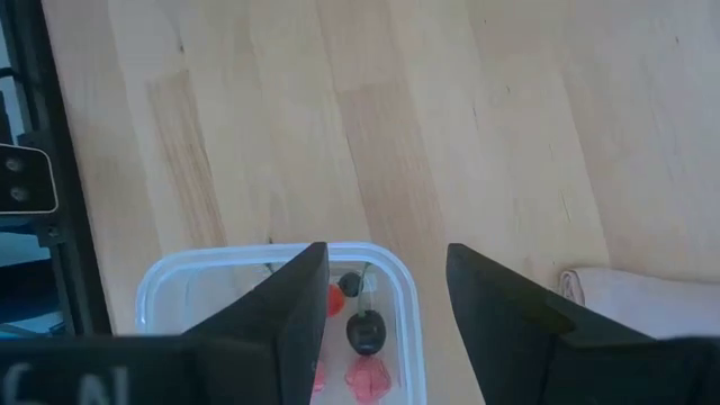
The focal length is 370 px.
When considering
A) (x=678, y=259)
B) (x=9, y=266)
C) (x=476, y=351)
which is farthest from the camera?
(x=9, y=266)

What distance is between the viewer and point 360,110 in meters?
0.236

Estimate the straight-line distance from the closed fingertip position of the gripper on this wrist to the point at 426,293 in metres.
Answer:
0.129

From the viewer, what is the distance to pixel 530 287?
75mm

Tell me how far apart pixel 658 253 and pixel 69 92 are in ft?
1.308

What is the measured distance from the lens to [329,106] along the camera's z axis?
0.238 metres

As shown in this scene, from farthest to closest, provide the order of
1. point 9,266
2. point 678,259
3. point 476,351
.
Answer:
point 9,266, point 678,259, point 476,351

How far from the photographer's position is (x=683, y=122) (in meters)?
0.217

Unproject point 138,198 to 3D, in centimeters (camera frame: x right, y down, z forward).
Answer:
(-15.1, -0.3, 24.7)

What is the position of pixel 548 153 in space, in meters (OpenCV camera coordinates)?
(0.116, -0.031, 0.225)

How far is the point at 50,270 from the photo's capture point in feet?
0.803

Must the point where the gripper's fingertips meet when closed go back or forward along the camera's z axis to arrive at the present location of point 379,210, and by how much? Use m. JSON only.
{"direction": "forward", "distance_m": 0.124}

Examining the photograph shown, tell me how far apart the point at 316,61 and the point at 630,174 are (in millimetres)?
208

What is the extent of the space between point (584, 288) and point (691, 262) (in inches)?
2.66

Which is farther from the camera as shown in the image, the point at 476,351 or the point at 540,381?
the point at 476,351

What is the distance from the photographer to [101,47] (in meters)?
0.251

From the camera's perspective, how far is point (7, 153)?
212 mm

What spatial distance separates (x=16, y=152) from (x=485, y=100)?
287 millimetres

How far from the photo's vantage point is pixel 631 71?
0.221 meters

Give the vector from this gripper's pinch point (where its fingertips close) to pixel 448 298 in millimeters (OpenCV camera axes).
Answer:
(44, 41, 118)

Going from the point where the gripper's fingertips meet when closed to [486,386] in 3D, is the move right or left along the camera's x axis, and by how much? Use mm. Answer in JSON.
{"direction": "right", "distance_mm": 18}

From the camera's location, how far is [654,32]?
0.725ft

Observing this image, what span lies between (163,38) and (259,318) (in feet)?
0.841

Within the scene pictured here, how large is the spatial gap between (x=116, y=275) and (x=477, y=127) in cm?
26.1

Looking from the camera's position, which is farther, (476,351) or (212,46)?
(212,46)

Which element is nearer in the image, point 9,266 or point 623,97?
point 623,97

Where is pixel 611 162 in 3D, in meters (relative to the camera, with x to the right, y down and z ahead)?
(0.153, -0.025, 0.220)
